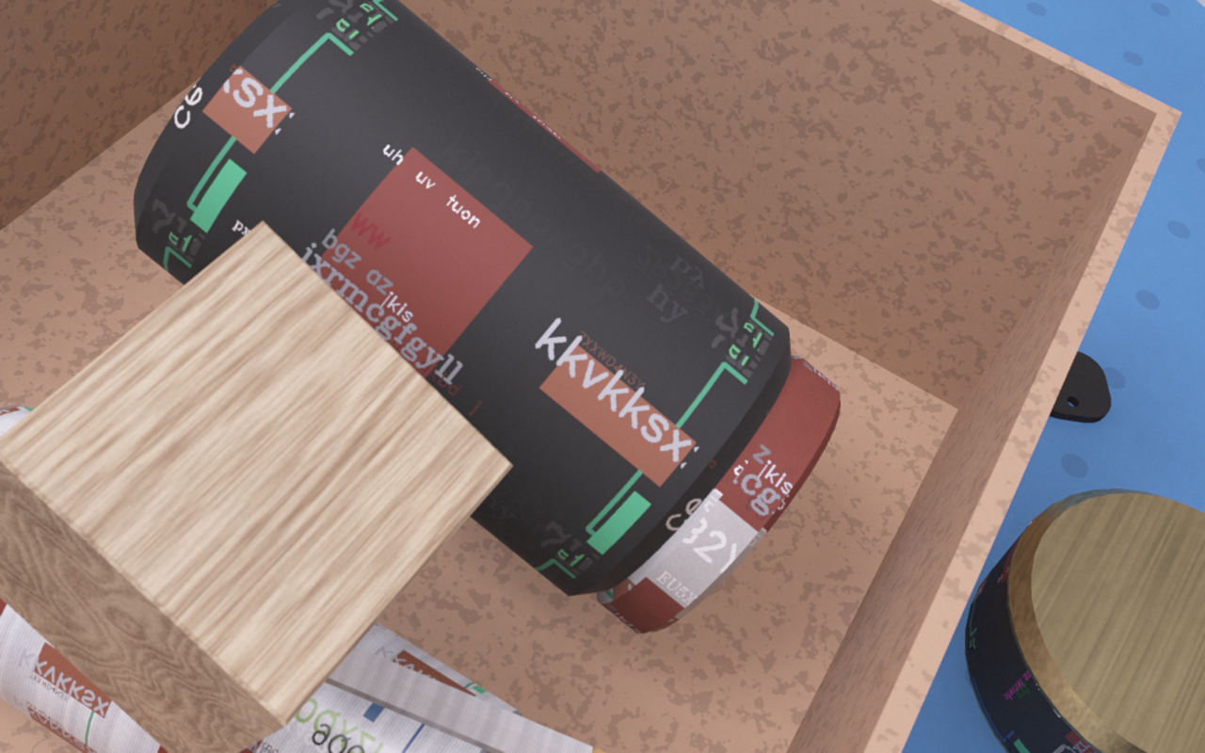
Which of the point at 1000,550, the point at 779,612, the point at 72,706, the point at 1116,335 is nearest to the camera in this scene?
the point at 72,706

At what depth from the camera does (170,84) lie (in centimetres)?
42.7

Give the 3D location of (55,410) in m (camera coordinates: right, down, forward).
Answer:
(-0.081, 0.005, 0.211)

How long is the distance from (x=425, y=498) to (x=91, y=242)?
0.202 metres

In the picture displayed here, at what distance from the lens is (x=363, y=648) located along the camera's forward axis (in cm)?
28.0

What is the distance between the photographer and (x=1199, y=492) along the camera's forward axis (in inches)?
16.65

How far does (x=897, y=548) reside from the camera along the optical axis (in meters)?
0.356

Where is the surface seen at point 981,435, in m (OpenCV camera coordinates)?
(0.082, 0.013, 0.309)

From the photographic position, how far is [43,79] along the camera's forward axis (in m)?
0.371

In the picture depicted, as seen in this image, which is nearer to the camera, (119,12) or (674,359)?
(674,359)

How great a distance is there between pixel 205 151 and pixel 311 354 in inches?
2.99

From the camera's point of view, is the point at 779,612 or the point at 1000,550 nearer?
the point at 779,612

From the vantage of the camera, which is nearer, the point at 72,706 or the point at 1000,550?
the point at 72,706

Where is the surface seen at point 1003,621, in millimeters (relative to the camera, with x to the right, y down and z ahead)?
(98, 60, 348)

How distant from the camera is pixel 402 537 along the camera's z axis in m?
0.230

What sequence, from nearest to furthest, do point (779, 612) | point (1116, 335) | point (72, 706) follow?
point (72, 706) < point (779, 612) < point (1116, 335)

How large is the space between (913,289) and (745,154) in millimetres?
60

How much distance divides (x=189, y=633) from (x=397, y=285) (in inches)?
3.98

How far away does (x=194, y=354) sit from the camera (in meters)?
0.224

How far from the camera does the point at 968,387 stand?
1.352ft

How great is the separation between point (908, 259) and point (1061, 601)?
0.103 meters

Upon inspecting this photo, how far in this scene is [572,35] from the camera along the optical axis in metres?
0.400

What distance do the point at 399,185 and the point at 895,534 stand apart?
0.575ft
